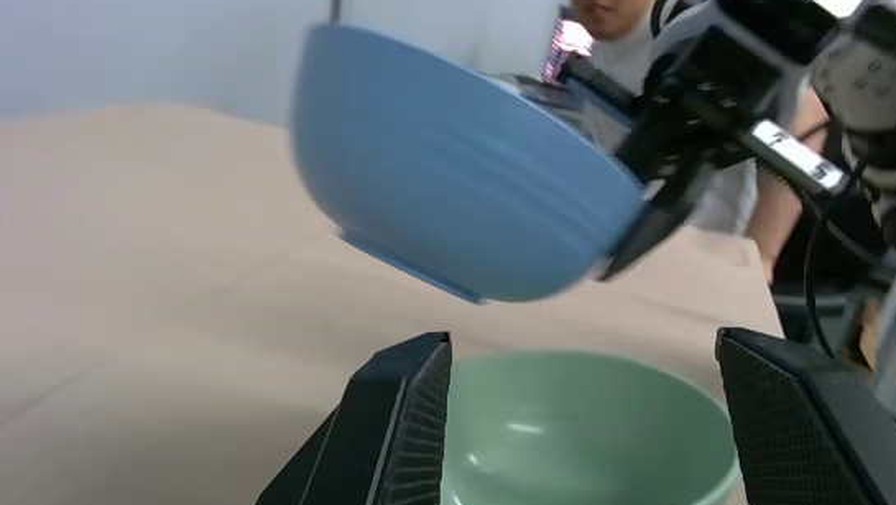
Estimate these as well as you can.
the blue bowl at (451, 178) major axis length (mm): 111
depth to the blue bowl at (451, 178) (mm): 187
